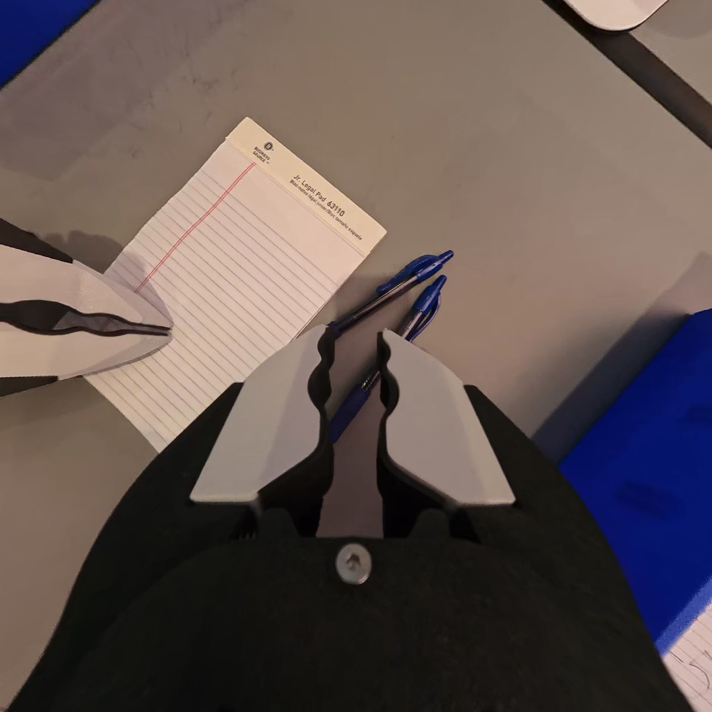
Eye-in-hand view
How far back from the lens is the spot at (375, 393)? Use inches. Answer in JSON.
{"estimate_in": 7.7}
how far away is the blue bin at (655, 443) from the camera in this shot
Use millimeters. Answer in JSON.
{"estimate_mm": 137}
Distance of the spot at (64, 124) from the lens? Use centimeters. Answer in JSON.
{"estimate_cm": 21.2}
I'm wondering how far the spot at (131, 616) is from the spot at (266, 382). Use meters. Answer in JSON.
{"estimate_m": 0.058}
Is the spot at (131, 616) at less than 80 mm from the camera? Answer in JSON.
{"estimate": true}
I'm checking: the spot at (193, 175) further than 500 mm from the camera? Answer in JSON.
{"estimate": false}
